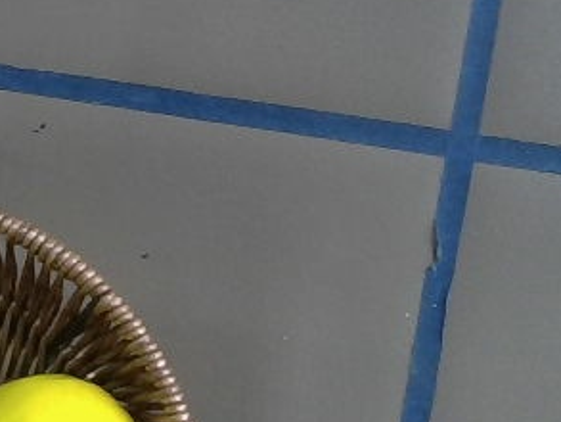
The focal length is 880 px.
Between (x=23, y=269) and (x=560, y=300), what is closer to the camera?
(x=23, y=269)

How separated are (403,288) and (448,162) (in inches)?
1.95

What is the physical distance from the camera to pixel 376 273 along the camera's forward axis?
1.102ft

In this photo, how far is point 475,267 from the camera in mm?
335

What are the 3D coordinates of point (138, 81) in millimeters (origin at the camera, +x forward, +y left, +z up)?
(336, 55, 50)

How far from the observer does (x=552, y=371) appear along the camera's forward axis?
1.102 feet

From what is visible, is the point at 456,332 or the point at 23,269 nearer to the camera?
the point at 23,269

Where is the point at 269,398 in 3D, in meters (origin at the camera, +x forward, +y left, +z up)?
(0.338, 0.005, -0.070)

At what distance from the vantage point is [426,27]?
1.091 feet

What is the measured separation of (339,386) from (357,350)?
0.59 inches

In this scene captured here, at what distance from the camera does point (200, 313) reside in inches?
13.31

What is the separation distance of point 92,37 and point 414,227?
0.466 ft

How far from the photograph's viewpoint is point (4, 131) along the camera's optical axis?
33.8 centimetres

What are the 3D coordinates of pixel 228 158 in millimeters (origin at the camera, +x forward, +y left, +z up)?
(336, 20, 20)

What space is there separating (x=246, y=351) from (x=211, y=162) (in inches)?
2.87

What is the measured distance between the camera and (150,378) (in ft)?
0.97

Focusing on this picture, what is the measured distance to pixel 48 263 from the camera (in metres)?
0.29

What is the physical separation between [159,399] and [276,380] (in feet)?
0.19

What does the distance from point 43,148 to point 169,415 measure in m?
0.12

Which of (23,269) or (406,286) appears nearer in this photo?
(23,269)

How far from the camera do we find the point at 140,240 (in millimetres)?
338
